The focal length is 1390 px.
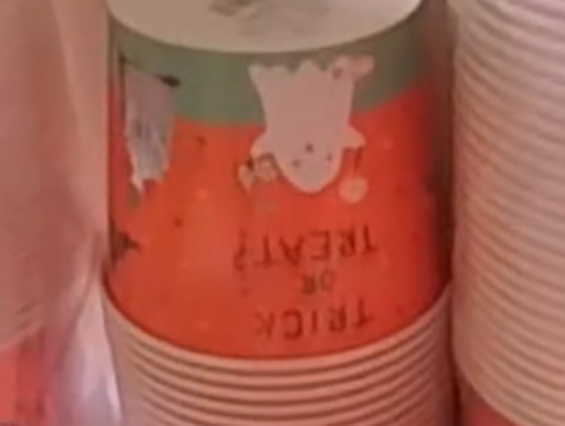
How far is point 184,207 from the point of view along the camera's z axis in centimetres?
56.4

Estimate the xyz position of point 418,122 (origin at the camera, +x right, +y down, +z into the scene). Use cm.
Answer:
(5.6, -3.7, 57.5)

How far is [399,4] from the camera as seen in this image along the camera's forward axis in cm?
58.8

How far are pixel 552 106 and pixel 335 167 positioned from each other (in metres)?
0.100

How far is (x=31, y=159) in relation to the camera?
1.913ft

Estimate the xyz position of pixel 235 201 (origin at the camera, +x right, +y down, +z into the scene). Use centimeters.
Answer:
(-1.8, -0.4, 55.3)

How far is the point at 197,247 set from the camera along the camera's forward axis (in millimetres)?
568

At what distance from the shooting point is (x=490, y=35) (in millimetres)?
503

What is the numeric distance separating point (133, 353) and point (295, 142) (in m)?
0.160

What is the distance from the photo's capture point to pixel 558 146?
495mm

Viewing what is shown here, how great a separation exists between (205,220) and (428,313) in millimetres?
130

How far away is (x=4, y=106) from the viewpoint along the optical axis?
0.560 meters

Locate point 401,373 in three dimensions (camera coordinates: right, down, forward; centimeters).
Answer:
(5.5, 7.4, 63.9)

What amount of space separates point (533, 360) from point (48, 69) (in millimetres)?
244

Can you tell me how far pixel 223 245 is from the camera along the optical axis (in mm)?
563

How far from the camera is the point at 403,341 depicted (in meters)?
0.637

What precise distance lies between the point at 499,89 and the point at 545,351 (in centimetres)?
10.8

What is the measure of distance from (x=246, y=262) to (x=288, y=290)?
2.1 centimetres
